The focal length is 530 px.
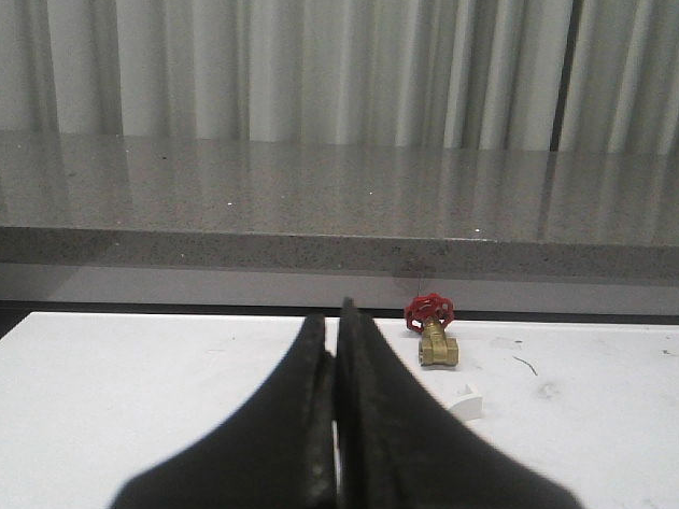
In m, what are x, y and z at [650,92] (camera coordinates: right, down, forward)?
(0.690, -0.361, 1.165)

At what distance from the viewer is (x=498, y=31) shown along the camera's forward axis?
42.79 inches

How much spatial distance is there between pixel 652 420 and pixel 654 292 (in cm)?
20.7

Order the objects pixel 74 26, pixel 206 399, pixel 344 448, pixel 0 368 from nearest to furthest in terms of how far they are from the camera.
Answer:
pixel 344 448 < pixel 206 399 < pixel 0 368 < pixel 74 26

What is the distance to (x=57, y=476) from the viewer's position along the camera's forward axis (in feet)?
1.181

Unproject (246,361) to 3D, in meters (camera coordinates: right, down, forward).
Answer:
(-0.086, 0.099, 0.499)

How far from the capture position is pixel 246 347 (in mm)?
524

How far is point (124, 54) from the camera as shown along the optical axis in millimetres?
1049

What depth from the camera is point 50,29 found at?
1040mm

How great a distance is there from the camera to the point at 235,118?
3.766 feet

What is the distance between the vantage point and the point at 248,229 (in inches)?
22.41

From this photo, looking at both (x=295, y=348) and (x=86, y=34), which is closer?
(x=295, y=348)

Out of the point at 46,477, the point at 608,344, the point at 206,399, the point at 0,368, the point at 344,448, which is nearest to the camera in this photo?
the point at 344,448

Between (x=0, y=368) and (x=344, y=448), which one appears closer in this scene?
(x=344, y=448)

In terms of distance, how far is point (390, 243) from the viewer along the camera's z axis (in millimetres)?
561

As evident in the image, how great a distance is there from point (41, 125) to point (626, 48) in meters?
1.259

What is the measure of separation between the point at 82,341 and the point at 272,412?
0.507 metres

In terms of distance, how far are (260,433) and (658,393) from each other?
507 millimetres

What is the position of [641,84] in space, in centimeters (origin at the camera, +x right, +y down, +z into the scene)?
(65.7, -37.0, 113.9)

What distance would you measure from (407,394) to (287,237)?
47.8 centimetres

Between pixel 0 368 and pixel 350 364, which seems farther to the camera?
pixel 0 368

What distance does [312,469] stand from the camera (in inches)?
2.59

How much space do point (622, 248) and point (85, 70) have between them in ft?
3.398
